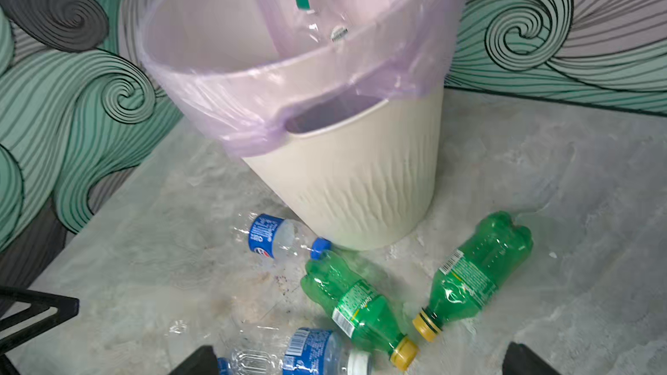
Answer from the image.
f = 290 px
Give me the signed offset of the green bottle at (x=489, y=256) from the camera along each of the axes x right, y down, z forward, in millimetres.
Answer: [141, 62, 316]
